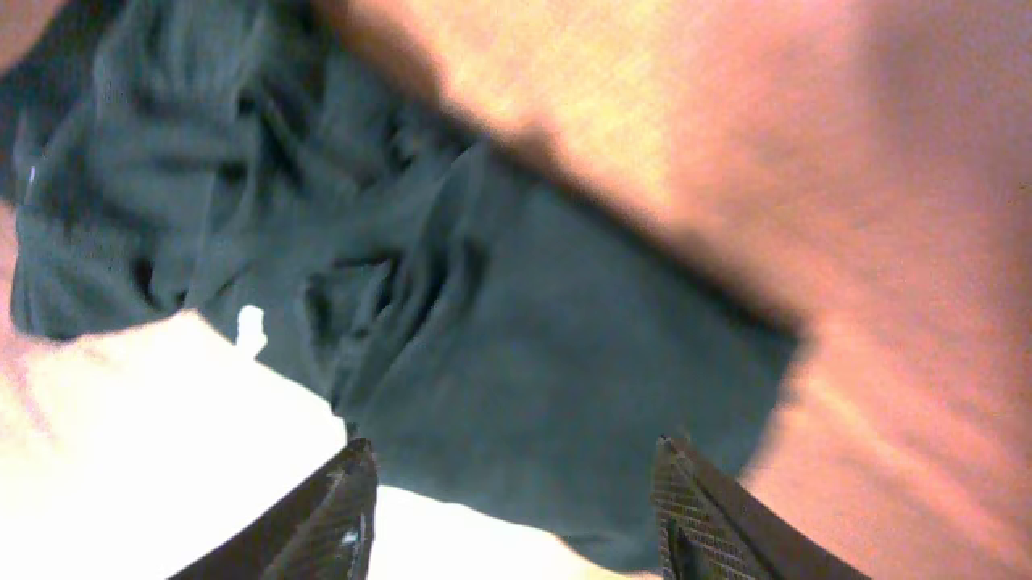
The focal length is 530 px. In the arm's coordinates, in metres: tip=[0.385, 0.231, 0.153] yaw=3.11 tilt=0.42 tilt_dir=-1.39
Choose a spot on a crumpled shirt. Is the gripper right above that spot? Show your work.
Crumpled shirt: pixel (482, 323)
Spot straight below the gripper: (538, 370)
Error right in the picture ≈ -0.023 m
Error up in the picture ≈ 0.018 m
Picture right, in the arm's axes = (cos(yaw), sin(yaw)) = (cos(3.11), sin(3.11)) = (-1.000, 0.032)
Picture up, in the arm's axes = (-sin(yaw), cos(yaw)) = (-0.032, -1.000)
Move = error right * picture right + error up * picture up = -0.023 * (-1.000, 0.032) + 0.018 * (-0.032, -1.000) = (0.022, -0.019) m
New position = tip + move = (0.385, 0.231) + (0.022, -0.019) = (0.407, 0.212) m
Length of the move = sqrt(0.022^2 + (-0.019)^2) = 0.029 m
Lined up (within 0.02 m)? 0.029 >= 0.02, so no
